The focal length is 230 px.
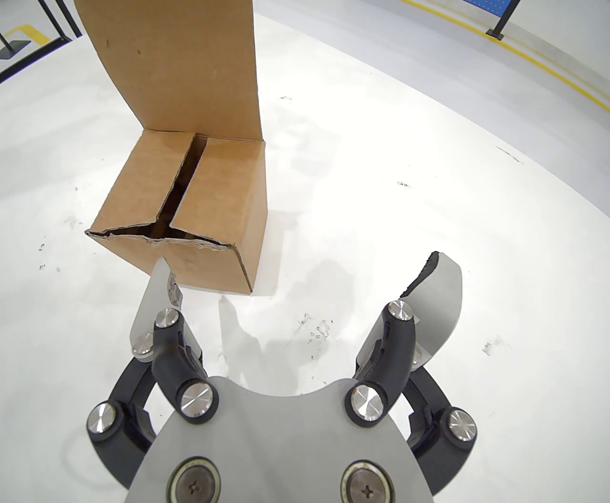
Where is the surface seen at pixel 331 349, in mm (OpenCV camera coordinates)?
(32, 78, 174)

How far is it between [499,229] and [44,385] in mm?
415

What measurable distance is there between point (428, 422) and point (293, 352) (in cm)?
11.4

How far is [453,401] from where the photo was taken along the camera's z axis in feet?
0.52

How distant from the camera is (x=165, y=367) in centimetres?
6.9

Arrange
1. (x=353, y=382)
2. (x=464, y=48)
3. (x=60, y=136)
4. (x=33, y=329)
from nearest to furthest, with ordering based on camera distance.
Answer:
(x=353, y=382), (x=33, y=329), (x=60, y=136), (x=464, y=48)

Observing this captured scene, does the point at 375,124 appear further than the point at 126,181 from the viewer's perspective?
Yes

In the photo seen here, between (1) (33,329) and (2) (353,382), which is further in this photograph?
(1) (33,329)

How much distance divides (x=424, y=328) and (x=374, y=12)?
104.52 inches

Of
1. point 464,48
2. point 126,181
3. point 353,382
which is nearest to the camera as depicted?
point 353,382

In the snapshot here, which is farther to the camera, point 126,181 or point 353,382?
point 126,181

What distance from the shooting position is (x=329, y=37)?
5.096 ft

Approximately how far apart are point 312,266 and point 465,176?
0.660ft

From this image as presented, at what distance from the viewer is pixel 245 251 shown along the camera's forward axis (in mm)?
137

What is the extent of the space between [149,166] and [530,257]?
0.33 meters

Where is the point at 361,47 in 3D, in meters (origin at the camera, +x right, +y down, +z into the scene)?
(0.519, -1.413, 1.509)

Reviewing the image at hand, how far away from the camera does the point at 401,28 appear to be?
5.314 ft

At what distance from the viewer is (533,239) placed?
0.21 meters

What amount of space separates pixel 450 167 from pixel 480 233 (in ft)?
0.26

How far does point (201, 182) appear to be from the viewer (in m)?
0.13

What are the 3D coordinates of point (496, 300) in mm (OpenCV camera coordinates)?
(181, 46, 186)

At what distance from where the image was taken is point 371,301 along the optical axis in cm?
18.7

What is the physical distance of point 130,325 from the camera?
0.595ft
